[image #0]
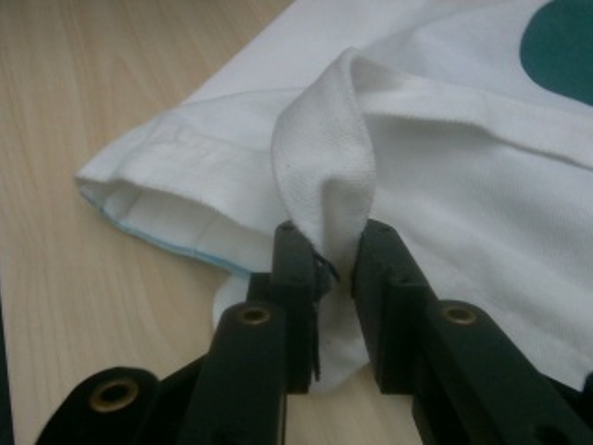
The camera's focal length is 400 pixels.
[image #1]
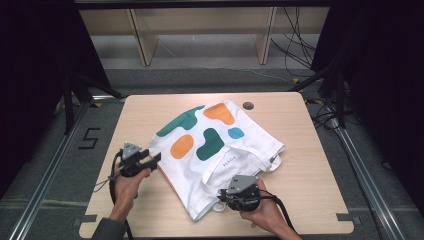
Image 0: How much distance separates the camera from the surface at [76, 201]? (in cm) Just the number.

16.8

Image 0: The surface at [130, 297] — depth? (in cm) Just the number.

15.0

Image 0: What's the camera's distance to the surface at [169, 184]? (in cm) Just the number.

13.9

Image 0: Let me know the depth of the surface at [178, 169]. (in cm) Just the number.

14.6

